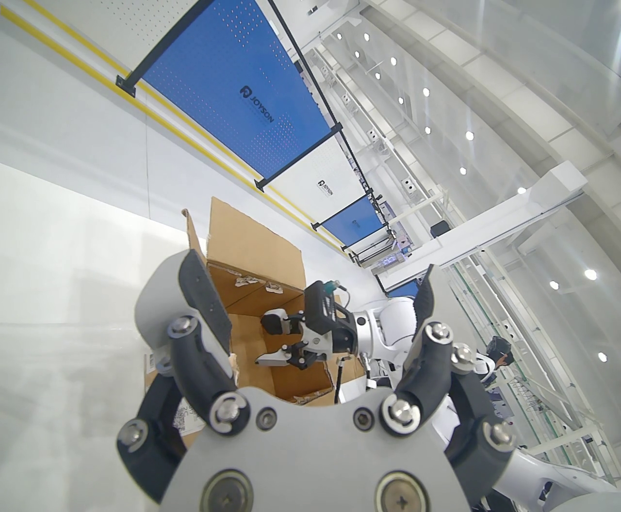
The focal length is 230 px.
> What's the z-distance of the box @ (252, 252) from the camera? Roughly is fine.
about 0.5 metres
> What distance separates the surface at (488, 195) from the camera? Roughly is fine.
about 6.2 metres
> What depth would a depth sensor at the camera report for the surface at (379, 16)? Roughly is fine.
about 6.5 metres
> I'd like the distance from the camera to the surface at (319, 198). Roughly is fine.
about 3.4 metres
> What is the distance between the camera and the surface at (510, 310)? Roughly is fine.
about 6.4 metres
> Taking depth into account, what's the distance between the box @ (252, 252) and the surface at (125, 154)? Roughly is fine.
about 1.4 metres
